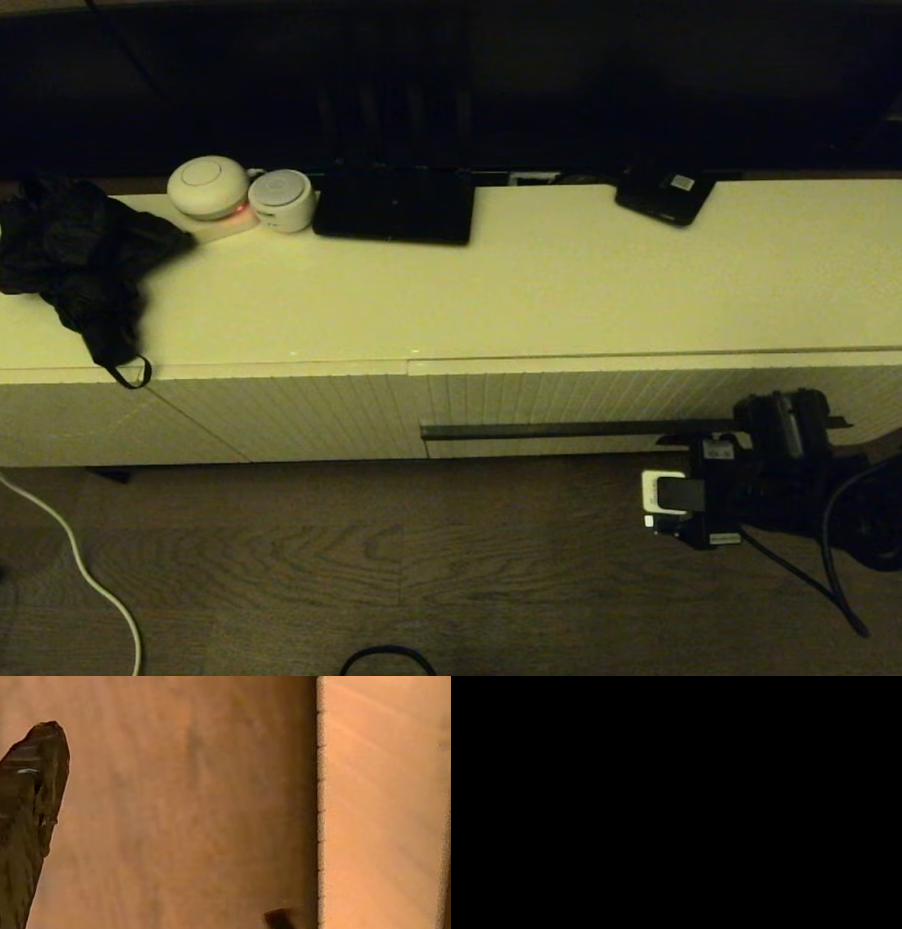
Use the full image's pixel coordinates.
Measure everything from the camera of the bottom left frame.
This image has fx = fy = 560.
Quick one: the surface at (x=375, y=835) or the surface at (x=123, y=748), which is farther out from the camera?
the surface at (x=123, y=748)

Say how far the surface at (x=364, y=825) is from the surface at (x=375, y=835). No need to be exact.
12 mm

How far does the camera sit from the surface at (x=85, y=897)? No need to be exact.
458 mm

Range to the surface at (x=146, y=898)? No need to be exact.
478 mm

